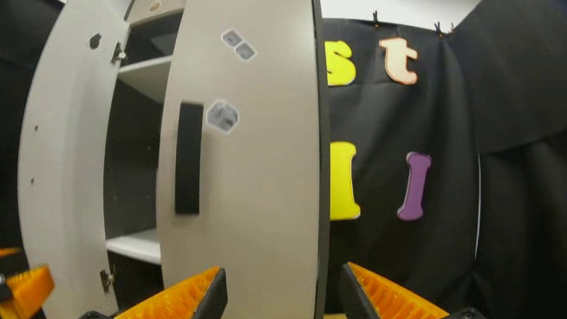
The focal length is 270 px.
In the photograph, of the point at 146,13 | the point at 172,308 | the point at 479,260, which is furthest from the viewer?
the point at 479,260

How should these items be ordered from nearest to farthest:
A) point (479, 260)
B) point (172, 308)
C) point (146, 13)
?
point (172, 308)
point (146, 13)
point (479, 260)

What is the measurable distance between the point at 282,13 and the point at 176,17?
14.21 inches

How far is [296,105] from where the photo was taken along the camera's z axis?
0.381 meters

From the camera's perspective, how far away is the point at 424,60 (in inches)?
36.02

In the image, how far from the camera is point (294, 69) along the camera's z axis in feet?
1.268

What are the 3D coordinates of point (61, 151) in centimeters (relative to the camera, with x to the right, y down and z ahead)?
(-43.4, -3.2, 36.7)

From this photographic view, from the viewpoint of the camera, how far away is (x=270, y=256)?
0.327 meters

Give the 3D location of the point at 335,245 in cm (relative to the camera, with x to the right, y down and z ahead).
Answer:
(18.0, 33.3, 85.0)

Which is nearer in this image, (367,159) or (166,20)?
(166,20)

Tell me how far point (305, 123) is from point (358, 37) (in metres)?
0.812

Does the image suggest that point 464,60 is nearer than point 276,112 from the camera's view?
No

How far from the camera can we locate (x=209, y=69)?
313mm

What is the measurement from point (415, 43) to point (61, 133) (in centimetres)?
127.2

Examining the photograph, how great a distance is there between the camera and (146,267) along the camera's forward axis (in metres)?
0.645

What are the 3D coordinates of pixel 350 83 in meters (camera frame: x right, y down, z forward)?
(0.249, -0.323, 0.917)

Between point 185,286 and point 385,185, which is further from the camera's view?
point 385,185

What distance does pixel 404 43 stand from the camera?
3.036 ft

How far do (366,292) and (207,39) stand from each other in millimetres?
363

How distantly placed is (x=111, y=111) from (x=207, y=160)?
1.418ft

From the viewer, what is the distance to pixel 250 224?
32.1 cm

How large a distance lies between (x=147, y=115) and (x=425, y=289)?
123.4cm

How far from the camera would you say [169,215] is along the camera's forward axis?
0.888ft
